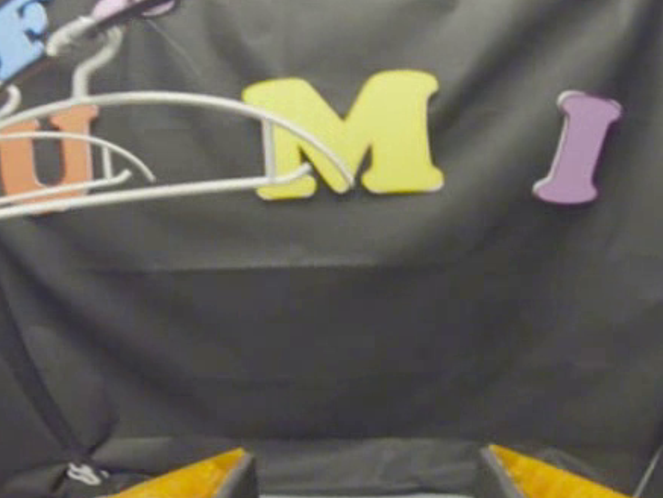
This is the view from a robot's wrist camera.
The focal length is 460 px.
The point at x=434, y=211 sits 89.8 centimetres from the camera.
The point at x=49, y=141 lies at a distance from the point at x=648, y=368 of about 143.8 centimetres.
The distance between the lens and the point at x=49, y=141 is 75.7 centimetres.
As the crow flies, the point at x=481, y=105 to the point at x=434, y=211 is 26.4 centimetres.
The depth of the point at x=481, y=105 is 80.6 centimetres.
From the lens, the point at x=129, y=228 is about 88.0 centimetres away.
